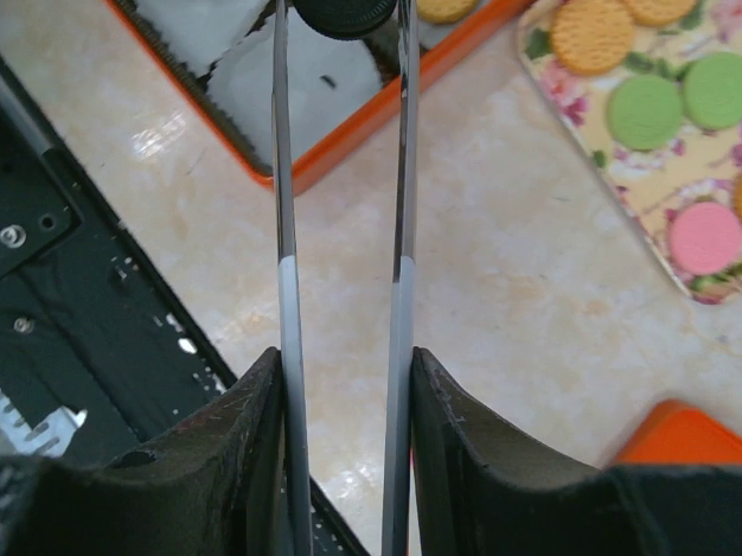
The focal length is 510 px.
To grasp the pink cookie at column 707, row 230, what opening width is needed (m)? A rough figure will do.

0.05 m

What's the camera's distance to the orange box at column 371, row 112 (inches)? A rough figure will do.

10 in

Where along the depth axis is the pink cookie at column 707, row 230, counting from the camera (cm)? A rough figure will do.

31 cm

